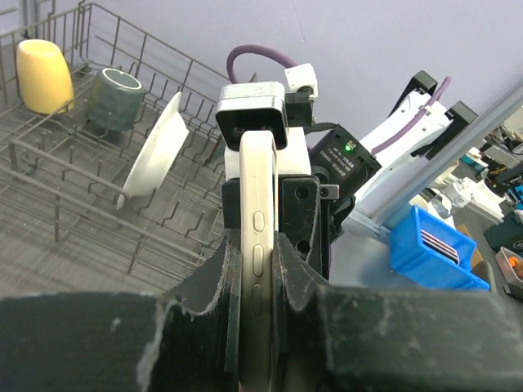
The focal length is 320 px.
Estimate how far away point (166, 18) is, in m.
0.70
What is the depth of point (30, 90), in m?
0.54
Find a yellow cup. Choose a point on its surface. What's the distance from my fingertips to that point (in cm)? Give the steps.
Where the fingertips would meet: pixel (255, 237), depth ~ 14.9 cm
Yellow cup: pixel (44, 77), depth ~ 52.9 cm
Ahead = object depth - fingertip depth = 52.9 - 14.9 = 38.0 cm
Right of the fingertips ~ -36.0 cm
Down from the fingertips ~ -21.9 cm
Distance = sqrt(ahead**2 + right**2 + down**2) = sqrt(38.0**2 + (-36.0)**2 + (-21.9)**2) = 56.7 cm
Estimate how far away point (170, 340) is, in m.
0.04
